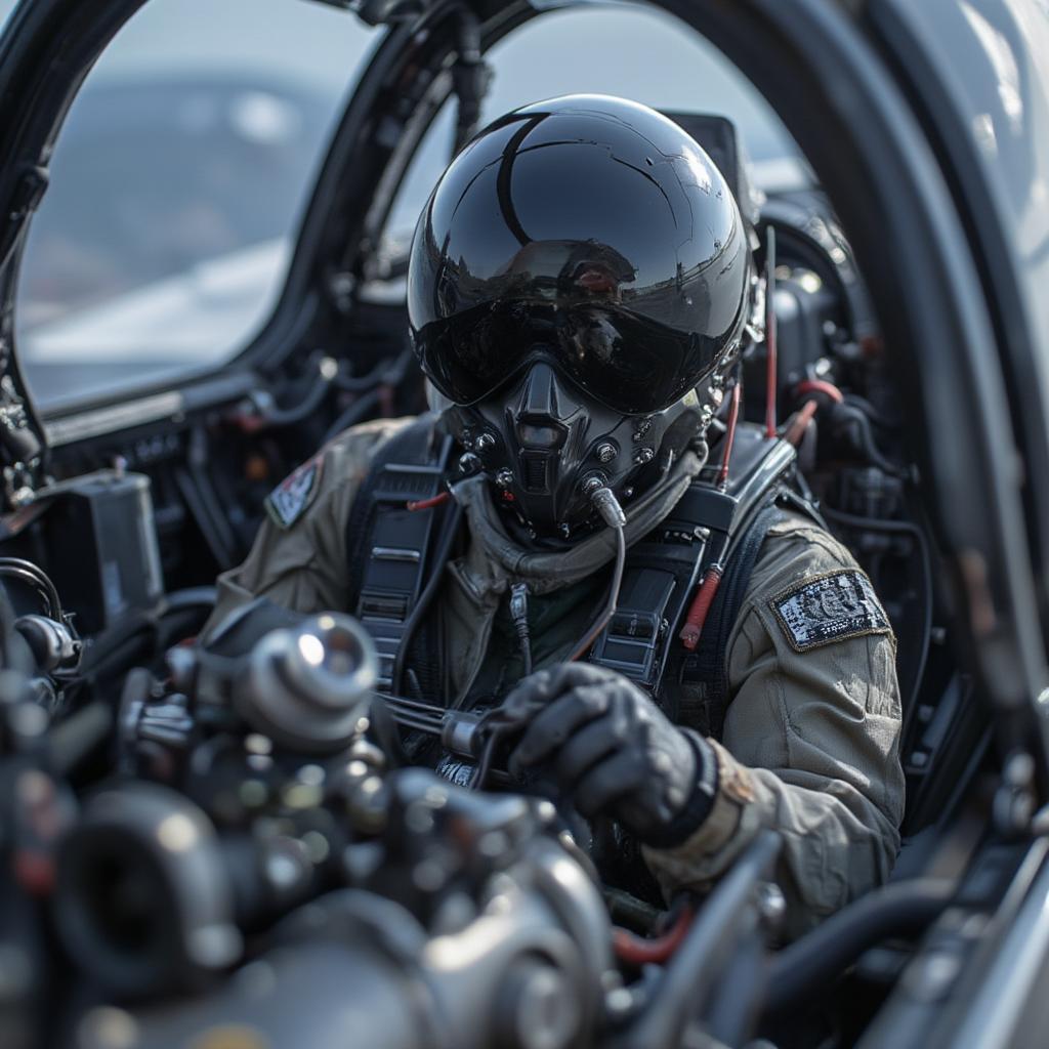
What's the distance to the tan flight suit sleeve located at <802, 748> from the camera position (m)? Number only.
1.46
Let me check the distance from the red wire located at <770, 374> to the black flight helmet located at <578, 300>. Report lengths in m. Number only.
0.34
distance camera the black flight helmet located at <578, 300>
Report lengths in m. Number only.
1.54
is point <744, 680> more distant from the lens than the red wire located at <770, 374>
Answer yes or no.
no
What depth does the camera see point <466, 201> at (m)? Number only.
1.58
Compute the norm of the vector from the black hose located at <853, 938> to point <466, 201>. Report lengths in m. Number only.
0.68
